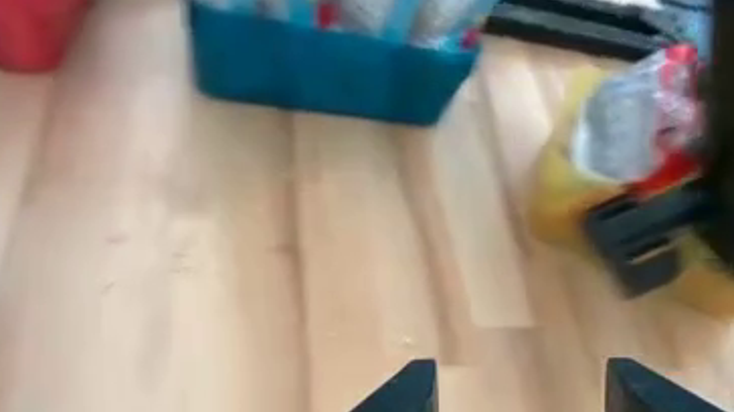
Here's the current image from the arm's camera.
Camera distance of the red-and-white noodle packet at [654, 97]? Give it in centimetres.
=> 36.3 cm.
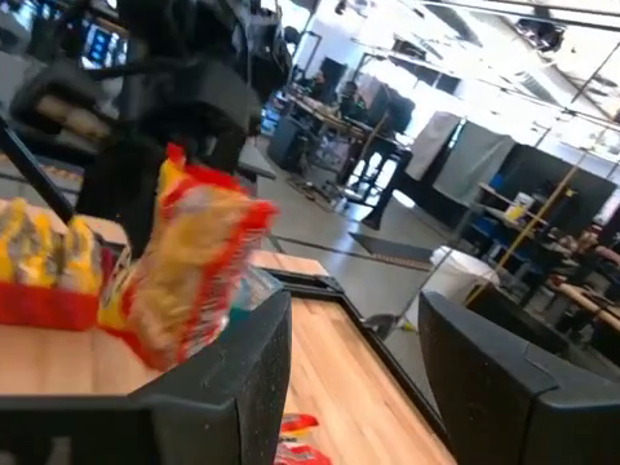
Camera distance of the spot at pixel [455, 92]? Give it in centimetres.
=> 521.4 cm.
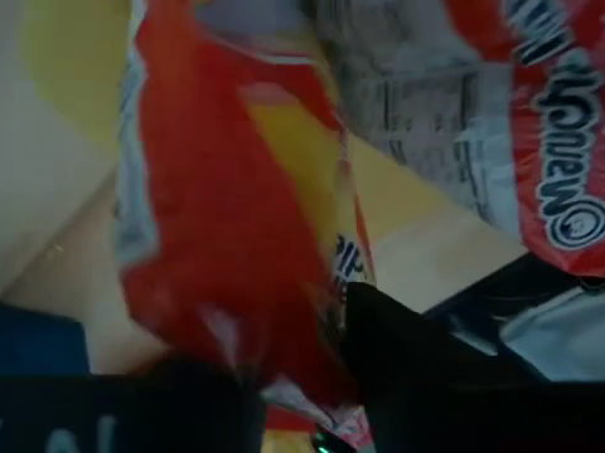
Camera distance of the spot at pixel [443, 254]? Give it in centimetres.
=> 34.4 cm.
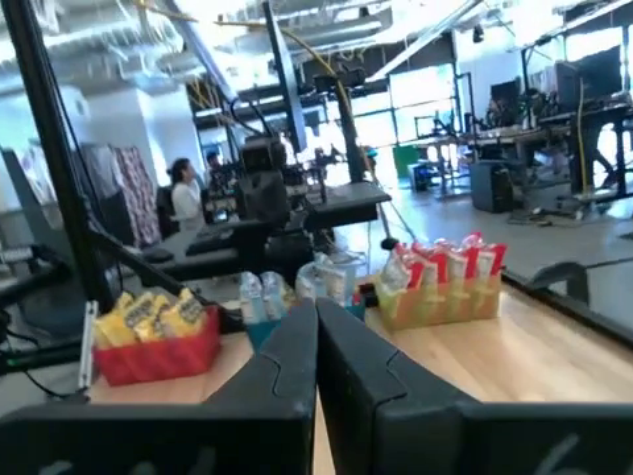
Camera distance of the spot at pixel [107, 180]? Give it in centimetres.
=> 528.5 cm.
